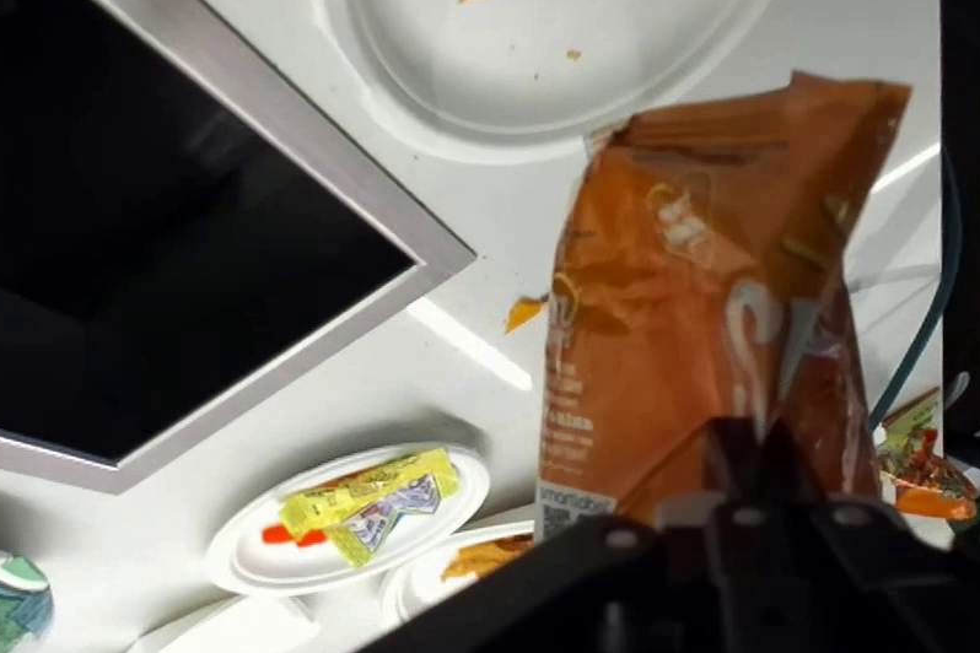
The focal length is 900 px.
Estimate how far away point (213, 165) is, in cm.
26.7
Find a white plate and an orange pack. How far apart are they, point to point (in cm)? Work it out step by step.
White plate: pixel (254, 568), depth ~ 47.7 cm
Orange pack: pixel (701, 308), depth ~ 15.9 cm
Offset across the image ~ 22.4 cm
Depth offset = 47.7 - 15.9 = 31.8 cm
Distance = sqrt(offset across the image**2 + depth offset**2) = sqrt(22.4**2 + 31.8**2) = 38.9 cm
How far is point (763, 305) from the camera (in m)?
0.15
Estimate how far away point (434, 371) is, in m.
0.41
